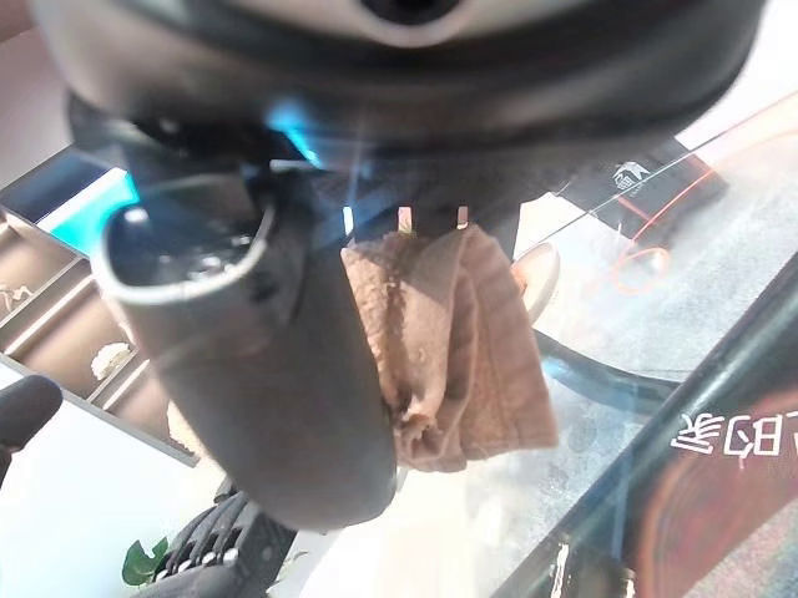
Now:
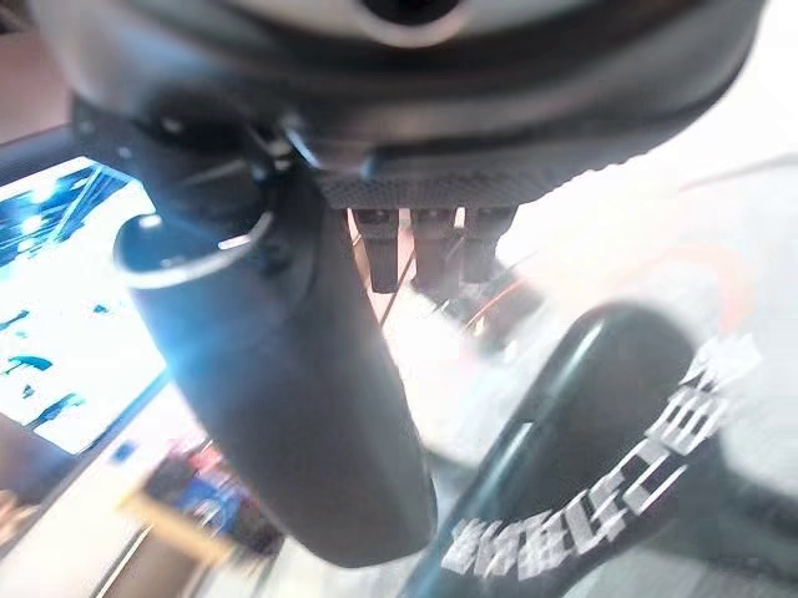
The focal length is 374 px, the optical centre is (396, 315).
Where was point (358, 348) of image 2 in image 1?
moved
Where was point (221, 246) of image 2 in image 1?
moved
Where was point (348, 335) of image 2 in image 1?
moved
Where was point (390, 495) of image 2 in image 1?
moved
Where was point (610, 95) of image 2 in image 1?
on the gripper
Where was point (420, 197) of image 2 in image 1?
on the gripper
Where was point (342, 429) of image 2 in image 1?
moved
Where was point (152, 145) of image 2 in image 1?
on the gripper
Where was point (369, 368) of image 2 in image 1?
moved
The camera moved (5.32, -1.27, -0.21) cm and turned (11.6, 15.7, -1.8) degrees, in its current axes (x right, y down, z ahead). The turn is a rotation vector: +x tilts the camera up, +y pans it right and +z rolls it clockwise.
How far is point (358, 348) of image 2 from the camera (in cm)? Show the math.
In image 1: it moved, so can't triangulate
Estimated depth ≈ 6.6 cm
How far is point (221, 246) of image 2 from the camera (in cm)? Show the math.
In image 1: it moved, so can't triangulate
Estimated depth ≈ 5.3 cm
